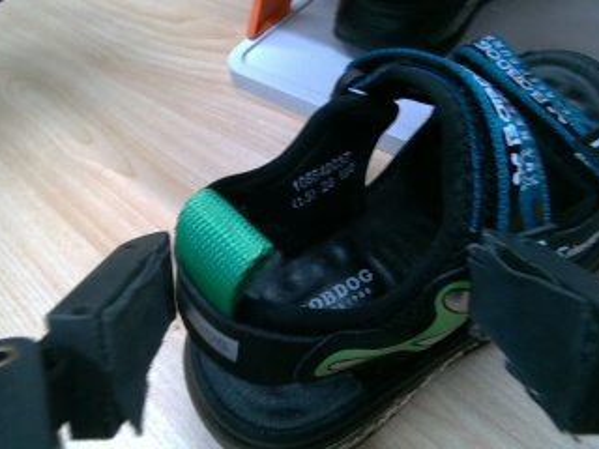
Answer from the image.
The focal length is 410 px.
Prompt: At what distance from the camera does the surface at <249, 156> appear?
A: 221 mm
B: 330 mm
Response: A: 221 mm

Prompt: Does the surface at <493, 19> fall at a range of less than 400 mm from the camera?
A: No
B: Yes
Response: B: Yes

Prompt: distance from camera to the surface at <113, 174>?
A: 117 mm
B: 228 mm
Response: B: 228 mm

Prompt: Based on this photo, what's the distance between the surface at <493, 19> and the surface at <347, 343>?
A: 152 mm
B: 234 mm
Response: B: 234 mm

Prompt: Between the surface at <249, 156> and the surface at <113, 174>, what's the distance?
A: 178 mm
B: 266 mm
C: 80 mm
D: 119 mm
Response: C: 80 mm

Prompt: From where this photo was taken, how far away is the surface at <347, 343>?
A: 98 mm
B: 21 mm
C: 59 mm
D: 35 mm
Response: A: 98 mm

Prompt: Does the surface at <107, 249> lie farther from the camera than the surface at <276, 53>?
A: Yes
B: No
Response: B: No

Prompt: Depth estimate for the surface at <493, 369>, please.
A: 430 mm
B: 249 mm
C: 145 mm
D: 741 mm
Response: C: 145 mm

